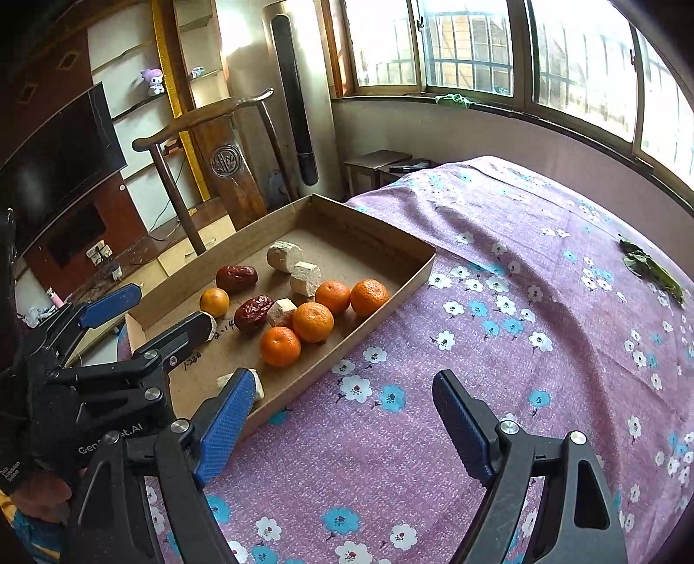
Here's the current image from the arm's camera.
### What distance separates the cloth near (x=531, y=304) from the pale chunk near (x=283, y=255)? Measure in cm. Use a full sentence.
The distance of the cloth near (x=531, y=304) from the pale chunk near (x=283, y=255) is about 27.6cm.

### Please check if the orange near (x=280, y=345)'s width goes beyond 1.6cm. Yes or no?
yes

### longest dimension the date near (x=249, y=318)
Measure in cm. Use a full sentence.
The longest measurement of the date near (x=249, y=318) is around 4.4cm.

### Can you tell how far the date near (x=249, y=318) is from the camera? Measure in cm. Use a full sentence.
The distance between the lens and the date near (x=249, y=318) is 23.5cm.

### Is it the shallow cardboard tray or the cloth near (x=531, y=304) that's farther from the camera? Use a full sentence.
Between the shallow cardboard tray and the cloth near (x=531, y=304), the more distant from the lens is the shallow cardboard tray.

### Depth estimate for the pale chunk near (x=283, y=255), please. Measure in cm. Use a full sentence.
The pale chunk near (x=283, y=255) has a depth from the camera of 27.5cm.

